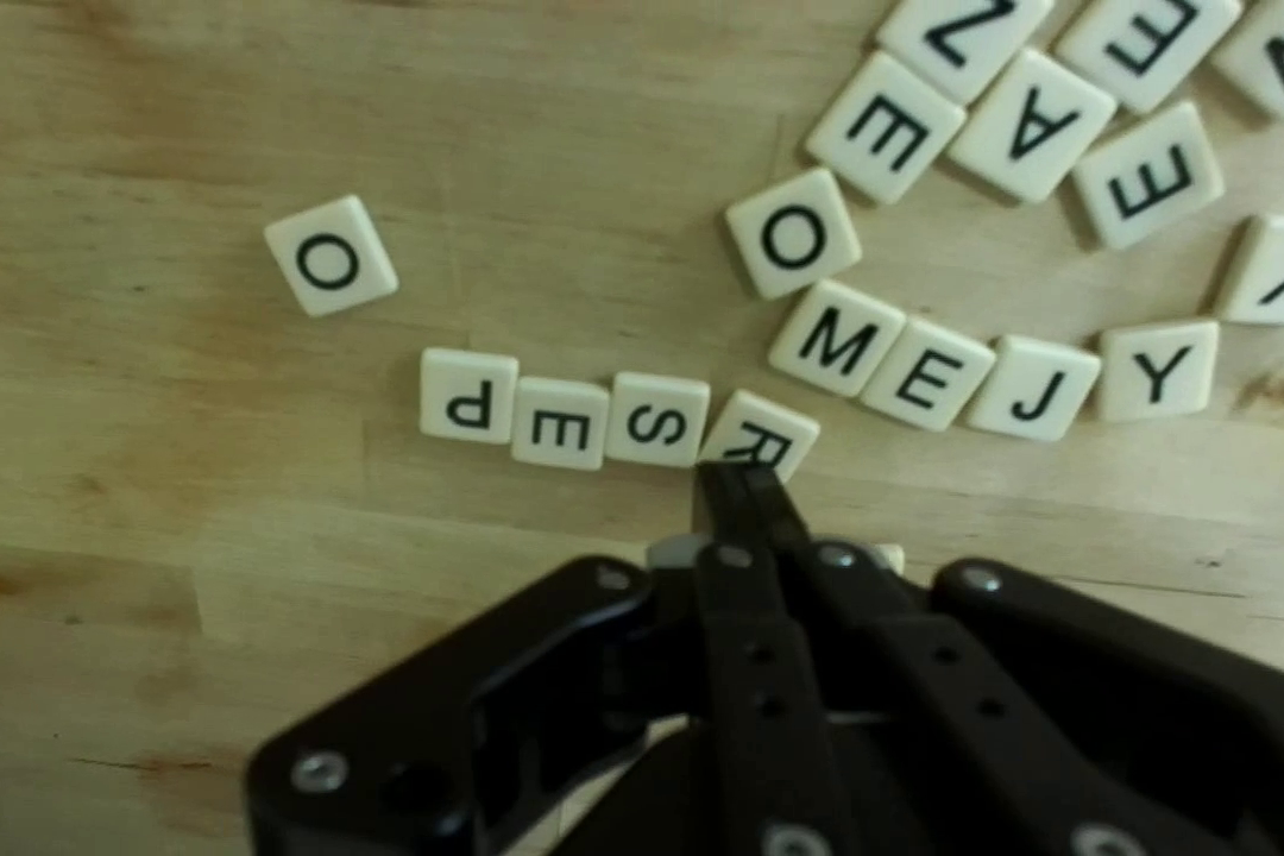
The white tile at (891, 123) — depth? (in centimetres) 14.0 cm
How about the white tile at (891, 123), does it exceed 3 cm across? Nope
